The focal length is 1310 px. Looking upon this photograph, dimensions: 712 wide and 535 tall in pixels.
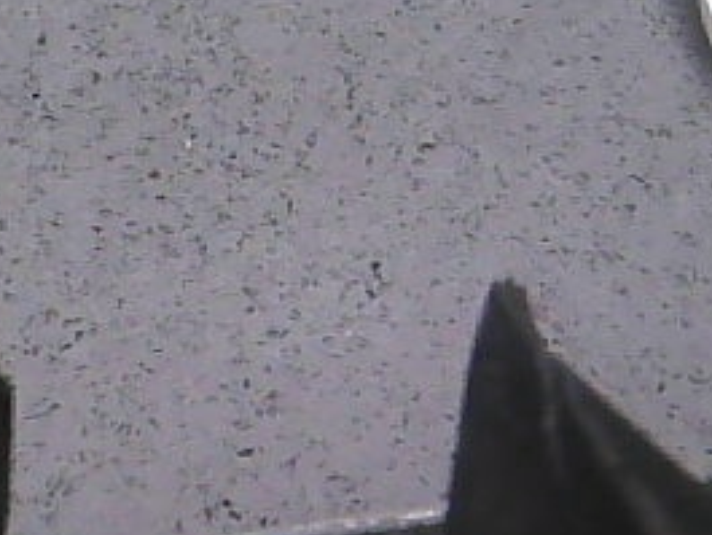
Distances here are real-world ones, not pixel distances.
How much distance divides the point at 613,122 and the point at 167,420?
14.9 centimetres

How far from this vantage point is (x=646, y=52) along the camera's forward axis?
14.89 inches

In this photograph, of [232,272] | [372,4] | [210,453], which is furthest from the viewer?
[372,4]

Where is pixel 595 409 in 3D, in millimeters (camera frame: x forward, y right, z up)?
(105, 18, -11)

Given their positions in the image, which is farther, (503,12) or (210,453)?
(503,12)

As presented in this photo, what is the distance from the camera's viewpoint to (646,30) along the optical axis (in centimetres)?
38.3

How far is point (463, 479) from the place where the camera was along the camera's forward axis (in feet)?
0.412

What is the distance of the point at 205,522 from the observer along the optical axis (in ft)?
0.934

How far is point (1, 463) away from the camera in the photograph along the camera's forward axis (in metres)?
0.113

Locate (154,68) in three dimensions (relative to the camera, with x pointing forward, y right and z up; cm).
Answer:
(35.1, -5.4, 5.4)

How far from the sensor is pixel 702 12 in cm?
37.2

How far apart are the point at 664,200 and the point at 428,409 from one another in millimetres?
91

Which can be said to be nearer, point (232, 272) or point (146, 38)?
point (232, 272)

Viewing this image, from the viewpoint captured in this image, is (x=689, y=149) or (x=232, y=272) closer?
(x=232, y=272)

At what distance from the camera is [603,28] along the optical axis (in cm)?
38.1

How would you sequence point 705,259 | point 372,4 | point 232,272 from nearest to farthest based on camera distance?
point 232,272
point 705,259
point 372,4

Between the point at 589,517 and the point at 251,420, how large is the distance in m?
0.206

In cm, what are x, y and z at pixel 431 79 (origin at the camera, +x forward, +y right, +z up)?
(36.3, 2.1, 5.2)

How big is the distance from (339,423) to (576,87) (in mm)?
125

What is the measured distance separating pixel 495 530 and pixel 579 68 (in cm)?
27.2

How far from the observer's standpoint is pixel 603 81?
14.58 inches

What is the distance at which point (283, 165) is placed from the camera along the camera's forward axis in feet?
1.112

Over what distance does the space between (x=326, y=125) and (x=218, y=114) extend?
0.029m
